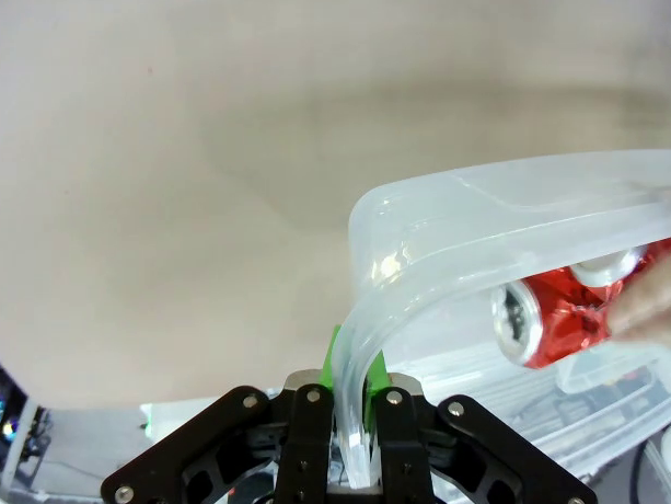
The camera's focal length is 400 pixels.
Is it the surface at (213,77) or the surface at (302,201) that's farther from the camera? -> The surface at (302,201)
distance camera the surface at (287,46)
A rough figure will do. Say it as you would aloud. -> Twenty-three centimetres
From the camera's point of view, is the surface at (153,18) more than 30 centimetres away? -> No
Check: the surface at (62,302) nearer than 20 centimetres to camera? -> No
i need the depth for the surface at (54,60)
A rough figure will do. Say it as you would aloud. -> Twenty-one centimetres
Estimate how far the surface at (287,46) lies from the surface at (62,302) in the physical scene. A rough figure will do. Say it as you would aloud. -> Thirty-one centimetres
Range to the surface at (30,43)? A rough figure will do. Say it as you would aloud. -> Nineteen centimetres
